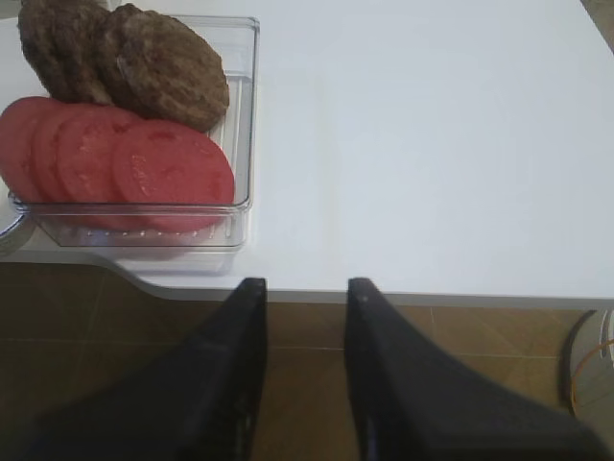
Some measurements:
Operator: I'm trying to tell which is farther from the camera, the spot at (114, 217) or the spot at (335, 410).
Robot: spot at (335, 410)
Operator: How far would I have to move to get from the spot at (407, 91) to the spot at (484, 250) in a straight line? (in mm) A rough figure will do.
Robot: 165
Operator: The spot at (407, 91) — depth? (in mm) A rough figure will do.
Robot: 413
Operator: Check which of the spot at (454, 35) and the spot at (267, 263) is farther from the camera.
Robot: spot at (454, 35)
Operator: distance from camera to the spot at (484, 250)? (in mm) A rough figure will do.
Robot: 320
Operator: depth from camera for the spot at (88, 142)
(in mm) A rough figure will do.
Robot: 285
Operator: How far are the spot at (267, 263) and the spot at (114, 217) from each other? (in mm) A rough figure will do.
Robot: 95
